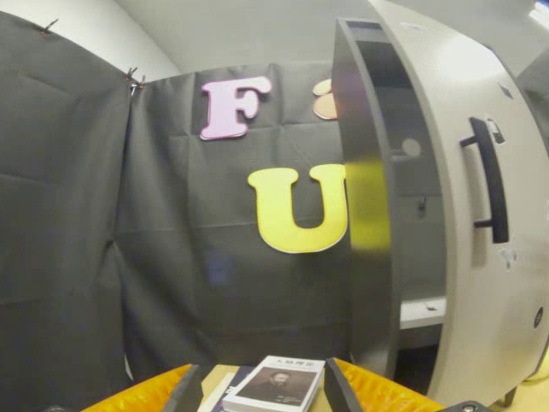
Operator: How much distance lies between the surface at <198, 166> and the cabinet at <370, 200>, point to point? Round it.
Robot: about 70cm
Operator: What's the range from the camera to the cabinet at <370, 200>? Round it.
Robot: about 47cm
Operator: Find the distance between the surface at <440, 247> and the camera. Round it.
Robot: about 62cm
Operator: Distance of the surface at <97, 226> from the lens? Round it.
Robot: about 81cm
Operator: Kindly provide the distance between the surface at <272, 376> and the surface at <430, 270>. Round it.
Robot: about 51cm
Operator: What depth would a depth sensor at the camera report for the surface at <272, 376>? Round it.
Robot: about 55cm
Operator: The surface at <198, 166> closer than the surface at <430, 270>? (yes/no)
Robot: no
